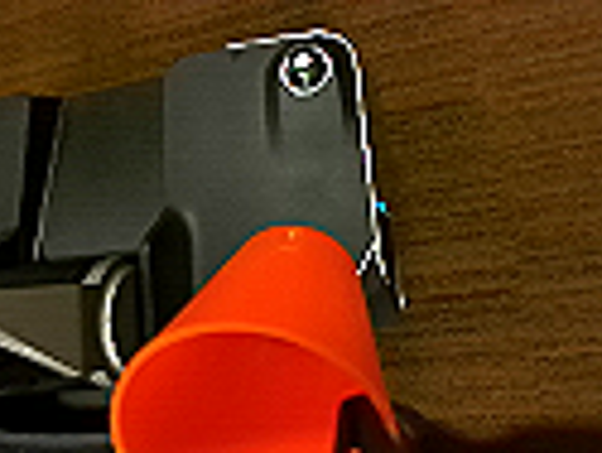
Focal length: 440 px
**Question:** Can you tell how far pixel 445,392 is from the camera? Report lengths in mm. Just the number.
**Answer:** 648

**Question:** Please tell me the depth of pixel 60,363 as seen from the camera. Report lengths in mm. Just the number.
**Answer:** 340

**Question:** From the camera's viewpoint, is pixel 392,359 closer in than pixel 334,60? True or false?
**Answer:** False

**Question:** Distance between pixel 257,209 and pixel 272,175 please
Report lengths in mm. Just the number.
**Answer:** 39

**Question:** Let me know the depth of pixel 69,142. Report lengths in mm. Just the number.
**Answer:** 587

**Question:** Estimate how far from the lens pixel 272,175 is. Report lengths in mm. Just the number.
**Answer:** 462

